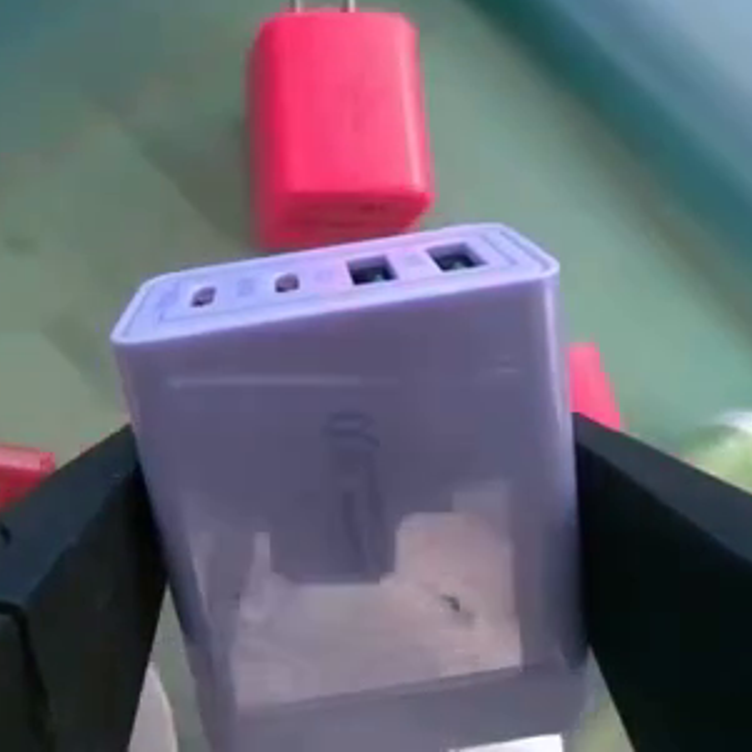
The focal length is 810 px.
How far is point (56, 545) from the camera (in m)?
0.068
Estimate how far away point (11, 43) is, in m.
0.179
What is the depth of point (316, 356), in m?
0.080
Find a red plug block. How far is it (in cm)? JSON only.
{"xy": [338, 103], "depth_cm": 15.4}
